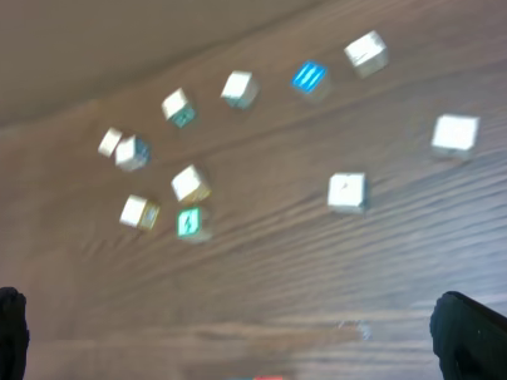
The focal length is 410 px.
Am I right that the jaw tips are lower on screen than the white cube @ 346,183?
yes
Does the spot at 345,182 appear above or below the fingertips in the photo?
above
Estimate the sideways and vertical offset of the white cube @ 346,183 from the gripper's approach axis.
right: 10.3 centimeters / down: 11.0 centimeters
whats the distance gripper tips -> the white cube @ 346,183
31.6 centimeters
